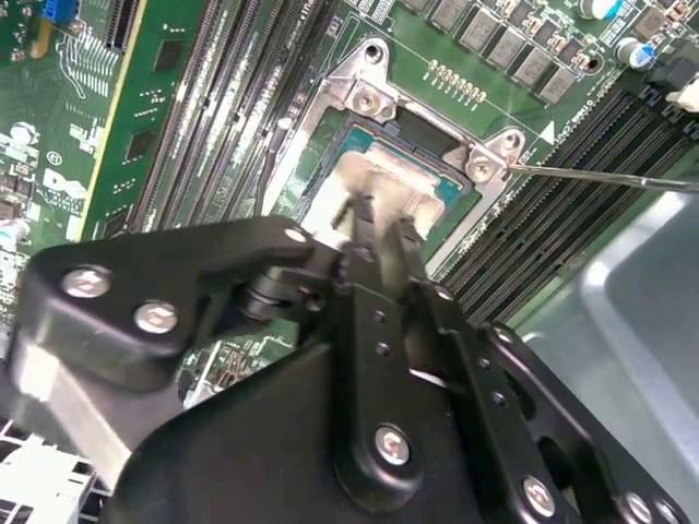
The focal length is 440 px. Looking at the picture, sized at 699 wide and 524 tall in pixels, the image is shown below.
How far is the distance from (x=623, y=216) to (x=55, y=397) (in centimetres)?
18.4

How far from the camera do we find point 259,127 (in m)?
0.15

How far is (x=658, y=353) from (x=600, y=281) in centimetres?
3.9

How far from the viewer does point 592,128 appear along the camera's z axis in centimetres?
14.2

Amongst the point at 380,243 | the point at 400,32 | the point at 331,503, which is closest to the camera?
the point at 331,503

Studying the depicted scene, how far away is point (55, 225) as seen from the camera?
0.566 feet

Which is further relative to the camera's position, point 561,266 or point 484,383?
point 561,266

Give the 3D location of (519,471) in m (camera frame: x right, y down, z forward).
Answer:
(0.028, 0.034, 0.069)

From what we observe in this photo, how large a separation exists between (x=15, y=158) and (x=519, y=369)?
0.599 feet

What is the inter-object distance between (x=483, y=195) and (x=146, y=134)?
116 mm

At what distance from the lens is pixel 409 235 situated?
0.15m

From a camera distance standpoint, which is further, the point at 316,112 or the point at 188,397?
the point at 188,397

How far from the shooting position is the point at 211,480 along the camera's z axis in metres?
0.05

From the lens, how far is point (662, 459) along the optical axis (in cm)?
12.5

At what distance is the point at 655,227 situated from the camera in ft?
0.53

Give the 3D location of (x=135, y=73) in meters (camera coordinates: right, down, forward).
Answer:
(-0.054, -0.048, 0.110)

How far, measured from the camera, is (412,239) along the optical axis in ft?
0.49

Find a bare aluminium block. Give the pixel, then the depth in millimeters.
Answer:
(55,403), 62 millimeters
